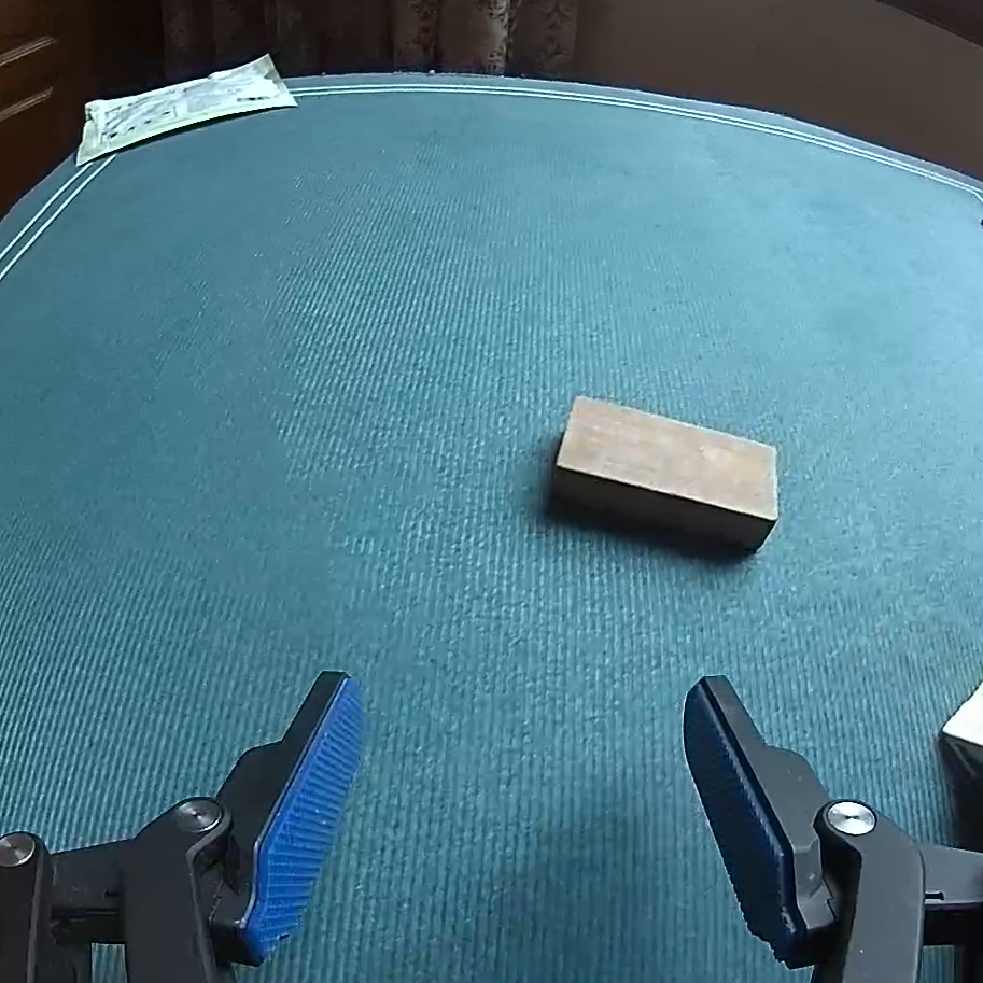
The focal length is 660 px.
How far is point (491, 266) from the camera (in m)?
0.24
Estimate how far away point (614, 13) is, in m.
0.65
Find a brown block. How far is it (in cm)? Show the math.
Position in the image: (664, 489)
Opposite edges: (557, 448), (778, 507)
Size in the image = sqrt((778 - 557)^2 + (507 - 448)^2) = 229 px
Actual size: about 6.0 cm
Depth = focal length * actual size / size in the image = 660 * 6.0 / 229 = 17.3 cm
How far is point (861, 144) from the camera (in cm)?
40.6
